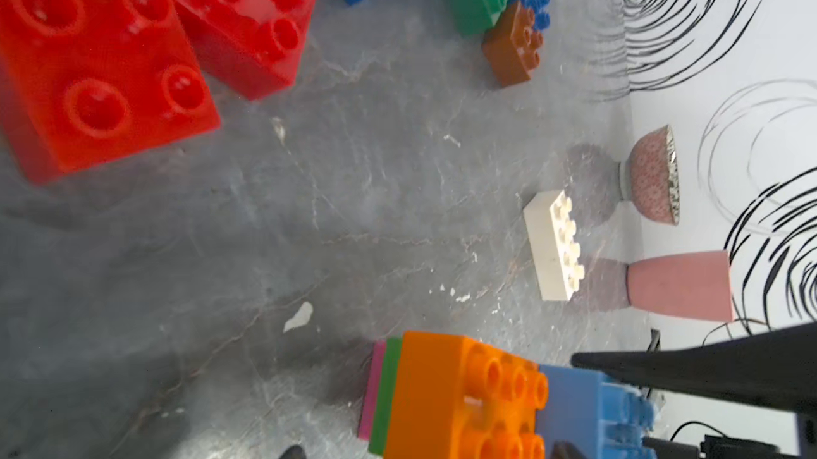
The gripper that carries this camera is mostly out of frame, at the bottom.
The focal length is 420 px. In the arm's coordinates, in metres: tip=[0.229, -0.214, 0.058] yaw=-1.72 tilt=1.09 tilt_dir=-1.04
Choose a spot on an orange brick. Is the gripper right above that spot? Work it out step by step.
Orange brick: pixel (463, 444)
Going straight down, the gripper lands at: (427, 455)
Error right in the picture: about 0.006 m
Error up in the picture: about 0.002 m
Picture right, in the arm's axes = (cos(yaw), sin(yaw)) = (cos(-1.72), sin(-1.72)) = (-0.149, -0.989)
Picture up, in the arm's axes = (-sin(yaw), cos(yaw)) = (0.989, -0.149)
Move = error right * picture right + error up * picture up = 0.006 * (-0.149, -0.989) + 0.002 * (0.989, -0.149) = (0.001, -0.006) m
New position = tip + move = (0.229, -0.214) + (0.001, -0.006) = (0.230, -0.220) m
Distance to move = sqrt(0.001^2 + (-0.006)^2) = 0.006 m
Lined up (within 0.02 m)? 0.006 < 0.02, so yes
